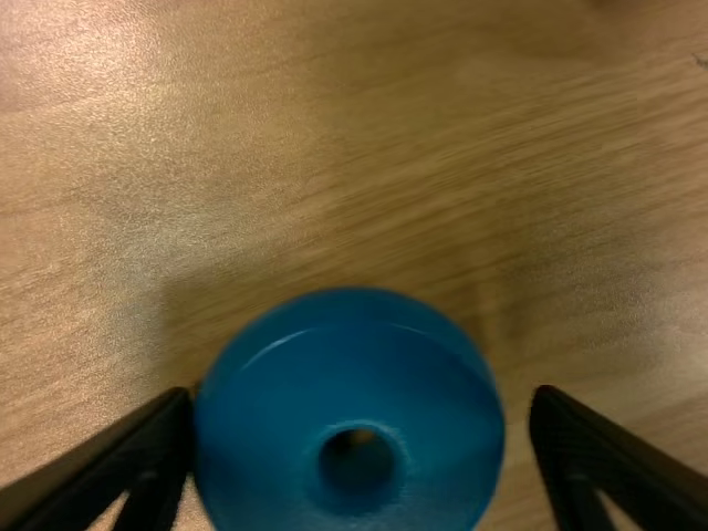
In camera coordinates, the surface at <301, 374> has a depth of 0.080 metres.
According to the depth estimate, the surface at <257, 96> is 0.088 metres from the camera.
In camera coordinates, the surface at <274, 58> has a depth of 0.087 metres.
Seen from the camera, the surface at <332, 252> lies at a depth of 0.097 metres.
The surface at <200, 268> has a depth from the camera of 0.094 metres.
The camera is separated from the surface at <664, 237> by 0.105 metres.
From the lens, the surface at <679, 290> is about 0.108 metres away.
